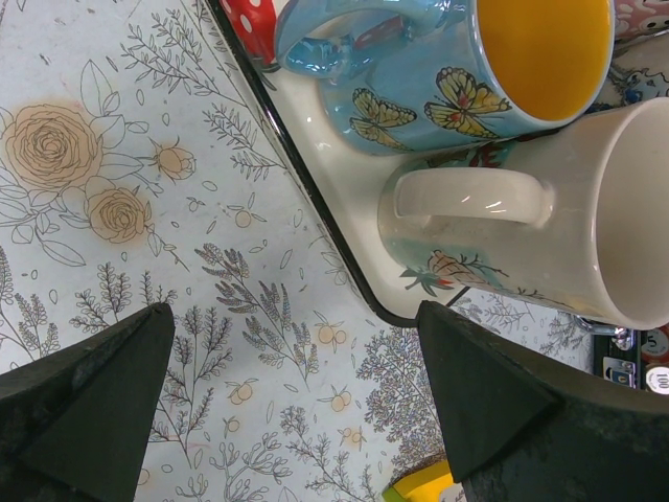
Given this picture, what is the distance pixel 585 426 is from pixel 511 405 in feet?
0.07

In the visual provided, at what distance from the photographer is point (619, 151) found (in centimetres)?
20.5

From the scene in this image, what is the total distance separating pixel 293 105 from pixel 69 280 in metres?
0.15

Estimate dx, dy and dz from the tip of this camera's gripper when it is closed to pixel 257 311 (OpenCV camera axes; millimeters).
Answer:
(-31, 14, 108)

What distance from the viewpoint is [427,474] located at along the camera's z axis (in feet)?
1.06

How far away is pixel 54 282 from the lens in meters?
0.20

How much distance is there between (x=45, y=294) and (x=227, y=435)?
0.12 meters

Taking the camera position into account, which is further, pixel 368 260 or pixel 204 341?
pixel 368 260

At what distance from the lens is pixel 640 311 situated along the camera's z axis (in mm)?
195

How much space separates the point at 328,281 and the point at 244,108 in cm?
11.2

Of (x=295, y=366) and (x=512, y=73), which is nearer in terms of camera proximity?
(x=512, y=73)

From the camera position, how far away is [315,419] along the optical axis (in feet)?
0.93

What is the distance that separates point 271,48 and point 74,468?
0.22 m

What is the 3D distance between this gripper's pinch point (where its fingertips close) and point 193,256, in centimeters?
10.8

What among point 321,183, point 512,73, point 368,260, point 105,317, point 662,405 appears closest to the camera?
point 662,405

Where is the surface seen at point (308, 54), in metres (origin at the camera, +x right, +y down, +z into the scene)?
(-0.013, -0.095, 0.219)

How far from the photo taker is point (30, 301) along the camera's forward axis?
19.7 centimetres

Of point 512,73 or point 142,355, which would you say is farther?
point 512,73

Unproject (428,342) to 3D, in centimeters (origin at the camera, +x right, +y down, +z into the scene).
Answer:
(2.8, 2.8, 14.1)

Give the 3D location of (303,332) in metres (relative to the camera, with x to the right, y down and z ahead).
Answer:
(-0.019, 0.049, 0.273)

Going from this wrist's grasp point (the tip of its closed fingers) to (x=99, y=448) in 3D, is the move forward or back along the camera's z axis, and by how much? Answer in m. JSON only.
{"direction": "back", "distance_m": 0.058}

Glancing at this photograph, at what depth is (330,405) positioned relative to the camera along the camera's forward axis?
288mm

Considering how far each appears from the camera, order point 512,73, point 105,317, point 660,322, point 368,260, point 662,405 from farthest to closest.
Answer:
point 368,260 → point 512,73 → point 105,317 → point 660,322 → point 662,405

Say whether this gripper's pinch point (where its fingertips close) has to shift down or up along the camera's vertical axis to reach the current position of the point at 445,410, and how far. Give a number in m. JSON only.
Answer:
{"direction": "down", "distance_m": 0.023}

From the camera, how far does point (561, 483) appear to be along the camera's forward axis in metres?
0.07

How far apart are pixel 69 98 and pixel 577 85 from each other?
0.748 ft

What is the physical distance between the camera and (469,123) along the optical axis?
0.642ft
